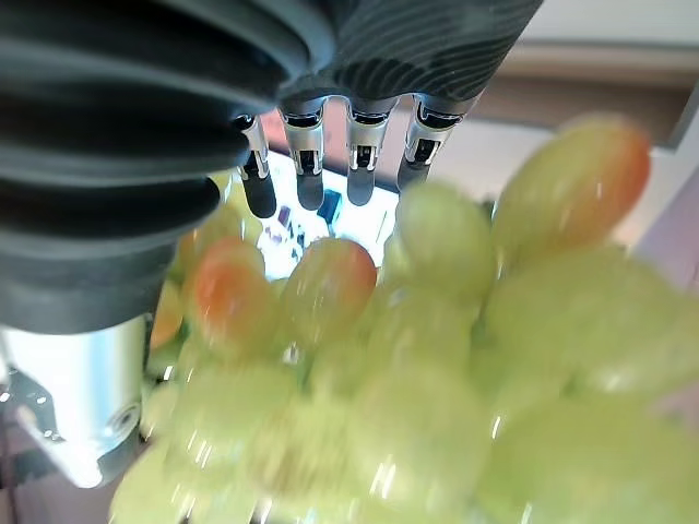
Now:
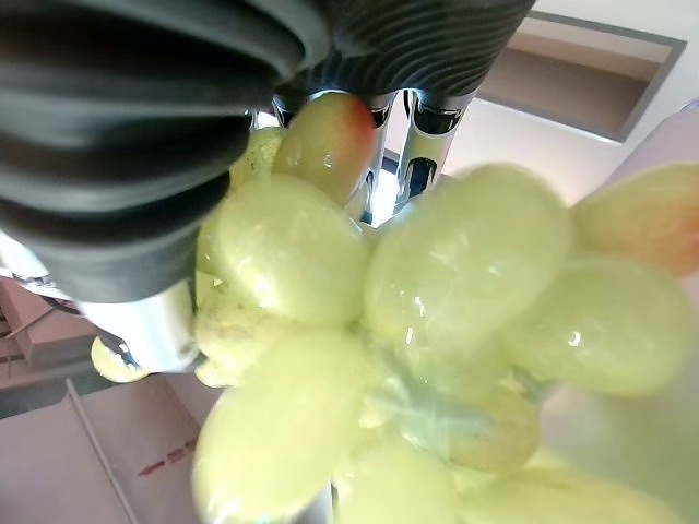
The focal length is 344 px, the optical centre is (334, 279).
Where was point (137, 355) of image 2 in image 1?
moved
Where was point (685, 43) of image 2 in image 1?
out of view
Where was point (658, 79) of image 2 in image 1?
out of view
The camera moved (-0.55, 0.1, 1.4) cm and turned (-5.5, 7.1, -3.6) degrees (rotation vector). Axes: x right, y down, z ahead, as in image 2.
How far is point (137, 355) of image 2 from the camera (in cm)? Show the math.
Match in image 1: it moved, so can't triangulate
Estimated depth ≈ 7.1 cm
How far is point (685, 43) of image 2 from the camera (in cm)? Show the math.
Match in image 1: out of view, so can't triangulate
Estimated depth ≈ 88.7 cm
